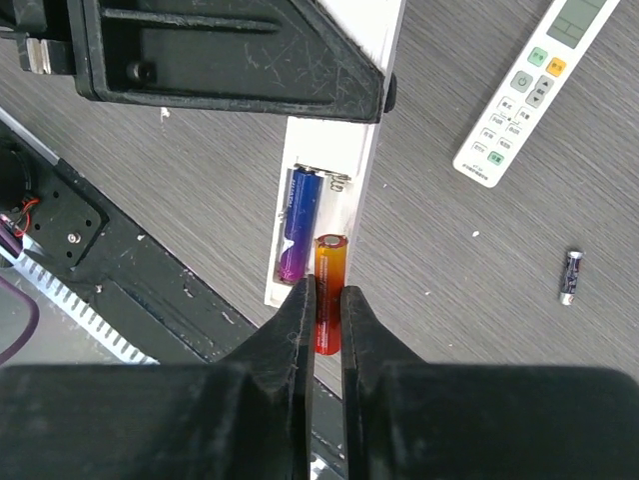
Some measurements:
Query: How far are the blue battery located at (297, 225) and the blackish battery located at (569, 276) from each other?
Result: 25.9 centimetres
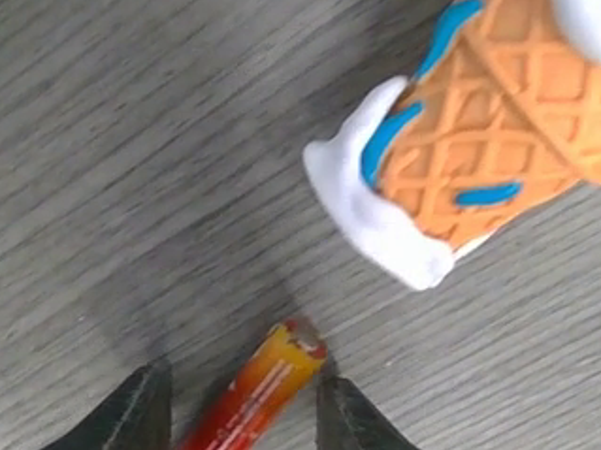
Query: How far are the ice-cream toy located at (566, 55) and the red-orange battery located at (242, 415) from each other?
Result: 8.0 centimetres
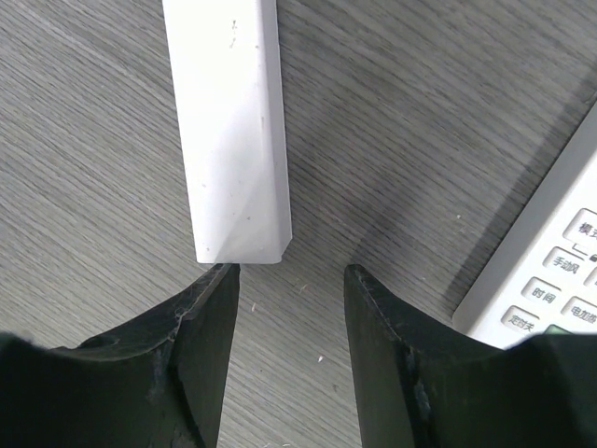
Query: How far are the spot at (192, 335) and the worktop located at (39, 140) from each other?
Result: 12.6 centimetres
